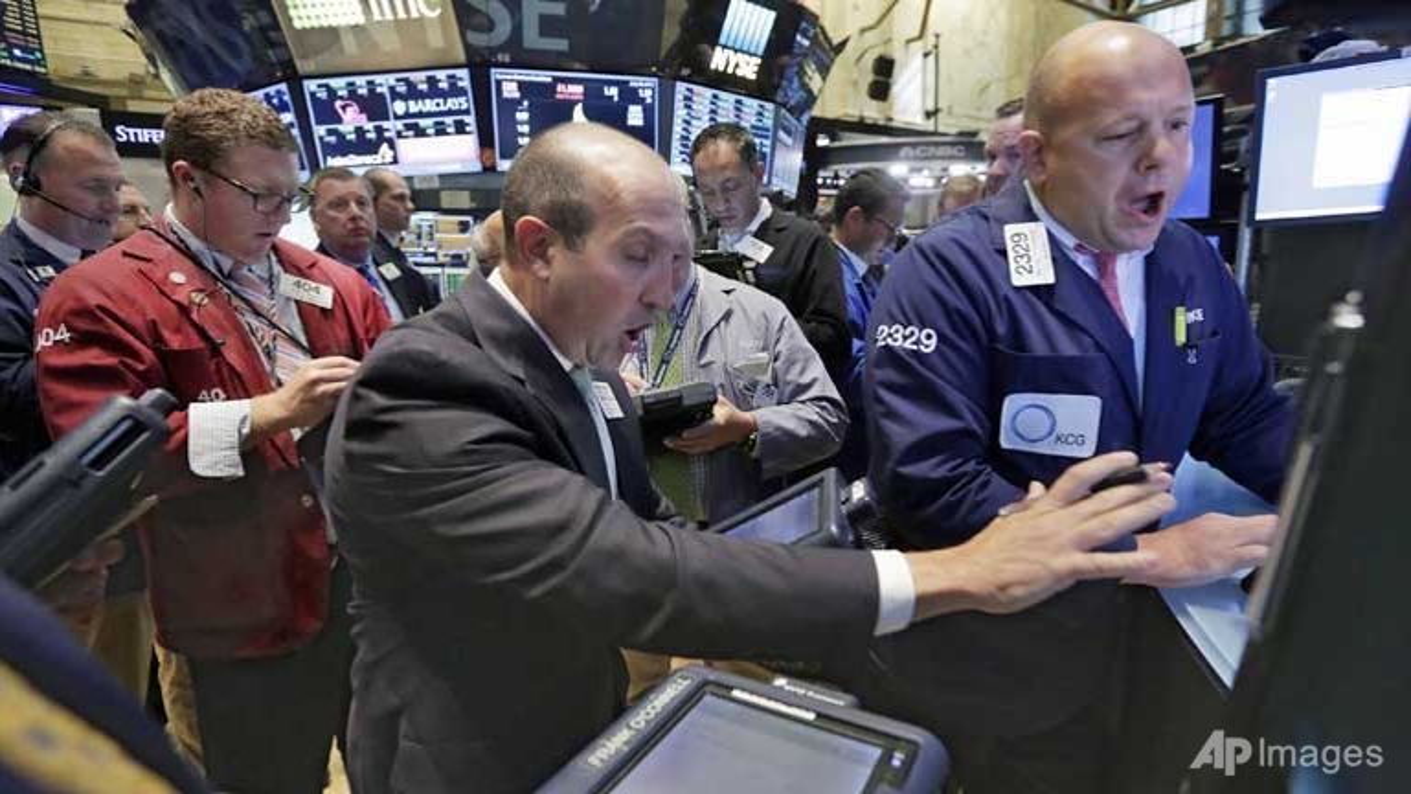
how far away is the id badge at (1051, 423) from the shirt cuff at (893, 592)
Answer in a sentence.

That's roughly 0.4 meters.

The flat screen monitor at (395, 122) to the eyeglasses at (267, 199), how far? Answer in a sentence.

My estimate is 3.3 meters.

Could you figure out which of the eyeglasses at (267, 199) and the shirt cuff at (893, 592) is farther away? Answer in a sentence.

The eyeglasses lie farther out.

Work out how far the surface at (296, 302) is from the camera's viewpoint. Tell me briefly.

1.5 meters, roughly.

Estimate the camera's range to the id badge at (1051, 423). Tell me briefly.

1.0 meters, roughly.

